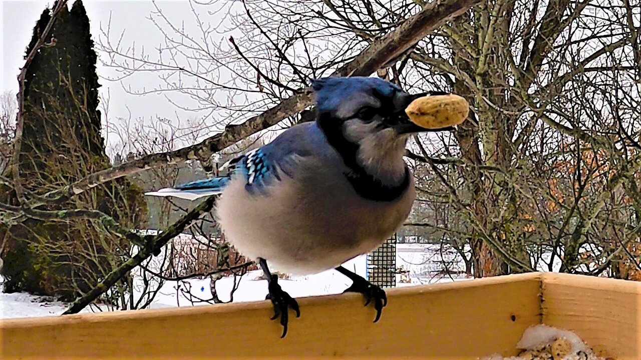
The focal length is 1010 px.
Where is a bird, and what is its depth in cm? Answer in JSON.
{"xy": [321, 189], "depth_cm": 55.0}
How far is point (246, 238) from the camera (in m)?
0.58
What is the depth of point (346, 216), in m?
0.55
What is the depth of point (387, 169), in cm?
56.0
